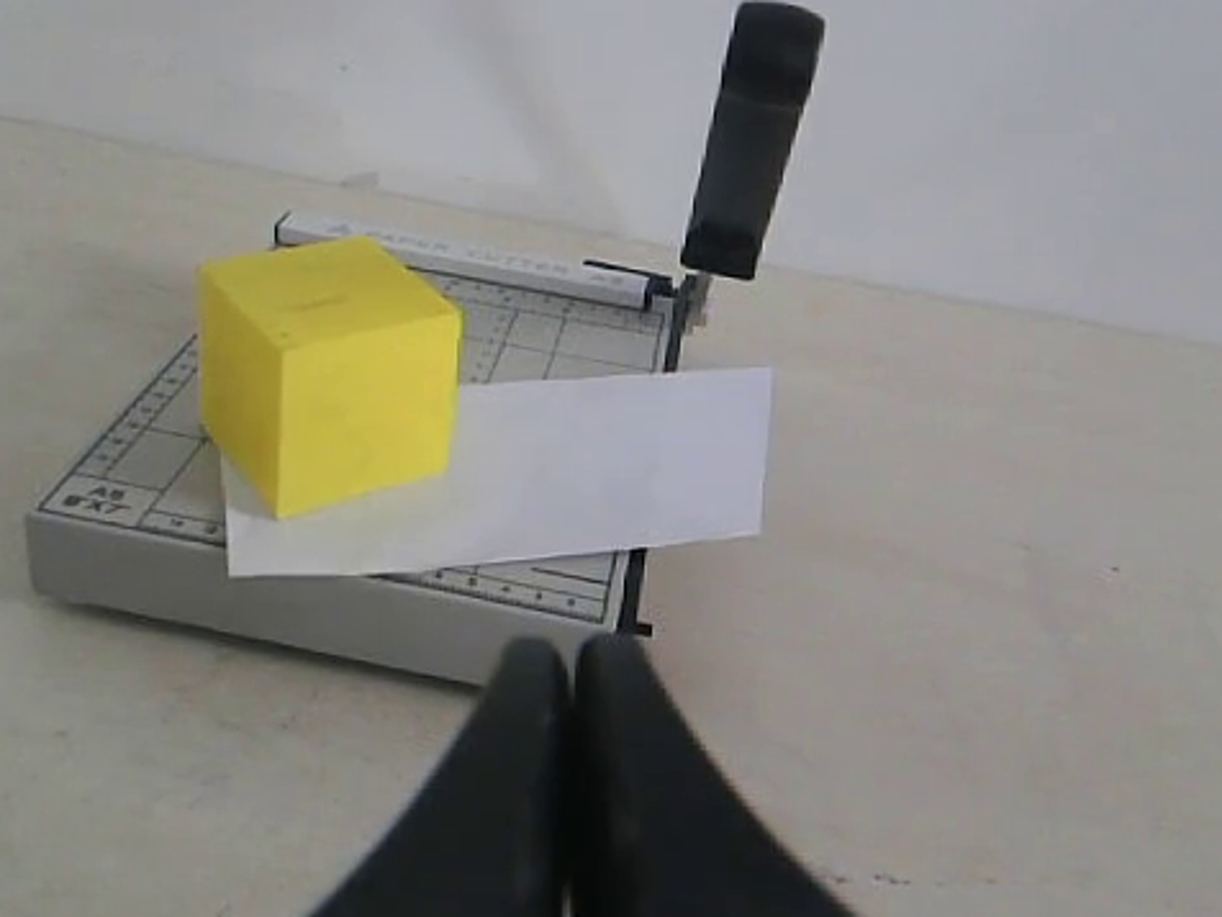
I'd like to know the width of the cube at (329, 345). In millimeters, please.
86
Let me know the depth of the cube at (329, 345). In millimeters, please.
362
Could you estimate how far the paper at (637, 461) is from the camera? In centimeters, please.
43.1
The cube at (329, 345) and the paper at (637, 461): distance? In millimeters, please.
121
